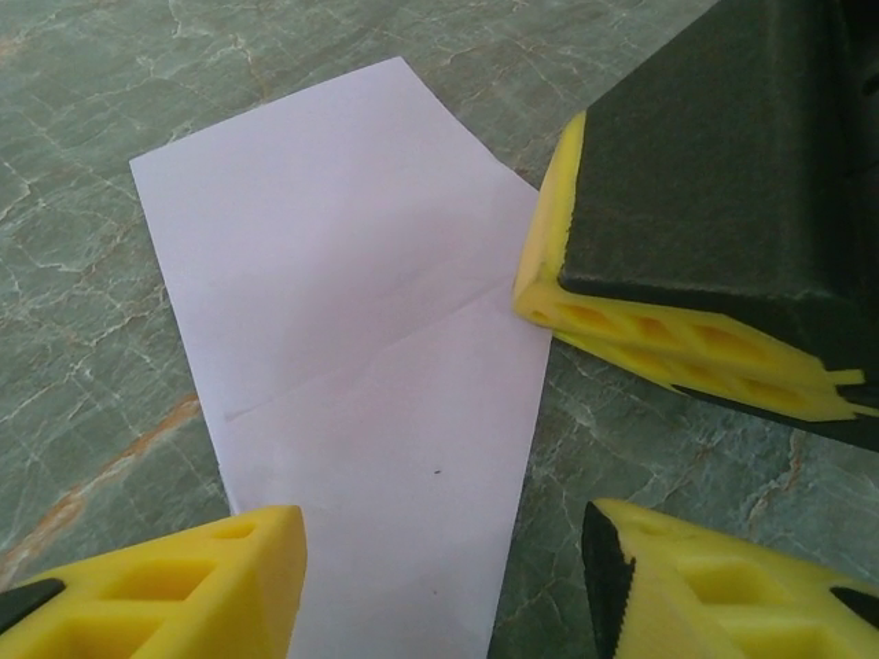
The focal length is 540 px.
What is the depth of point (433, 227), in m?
0.156
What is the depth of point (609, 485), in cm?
12.0
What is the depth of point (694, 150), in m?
0.072
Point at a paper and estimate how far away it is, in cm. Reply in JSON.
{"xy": [337, 232], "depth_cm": 15.5}
